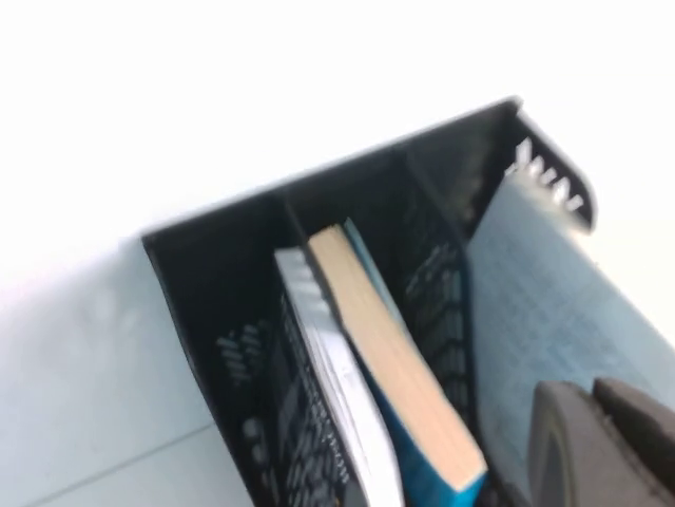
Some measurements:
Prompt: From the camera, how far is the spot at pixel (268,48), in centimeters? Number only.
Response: 31.4

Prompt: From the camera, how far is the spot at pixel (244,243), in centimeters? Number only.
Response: 39.1

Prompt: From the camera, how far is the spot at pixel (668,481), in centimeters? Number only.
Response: 8.4

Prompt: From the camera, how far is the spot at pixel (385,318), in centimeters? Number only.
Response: 37.0

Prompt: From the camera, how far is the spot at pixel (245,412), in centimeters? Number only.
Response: 54.9

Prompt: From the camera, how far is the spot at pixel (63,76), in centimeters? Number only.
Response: 27.5

